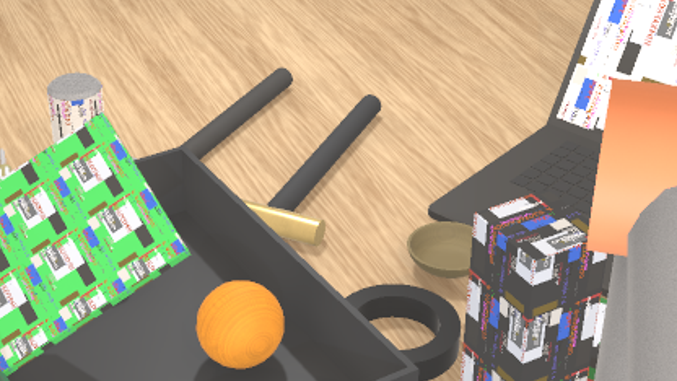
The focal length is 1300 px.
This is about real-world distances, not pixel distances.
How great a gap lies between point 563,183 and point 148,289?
0.45 metres

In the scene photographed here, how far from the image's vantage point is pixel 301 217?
1.27 m

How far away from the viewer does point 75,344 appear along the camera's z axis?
1141 millimetres

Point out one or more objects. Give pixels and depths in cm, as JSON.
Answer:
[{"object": "book", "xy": [34, 253], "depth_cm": 109.7}, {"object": "box", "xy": [528, 329], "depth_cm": 93.3}]

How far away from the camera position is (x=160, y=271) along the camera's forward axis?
42.14 inches

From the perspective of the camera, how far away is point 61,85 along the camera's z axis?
127.0 centimetres

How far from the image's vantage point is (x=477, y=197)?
1.33 metres

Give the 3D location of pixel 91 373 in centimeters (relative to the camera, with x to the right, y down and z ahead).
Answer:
(-21.2, 15.7, 110.8)

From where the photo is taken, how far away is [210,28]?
5.545 feet

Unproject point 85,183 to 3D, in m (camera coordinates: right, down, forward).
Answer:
(-0.218, -0.006, 1.115)

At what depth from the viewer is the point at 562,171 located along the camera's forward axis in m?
1.38

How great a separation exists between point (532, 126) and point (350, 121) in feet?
0.69

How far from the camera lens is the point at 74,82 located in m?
1.28
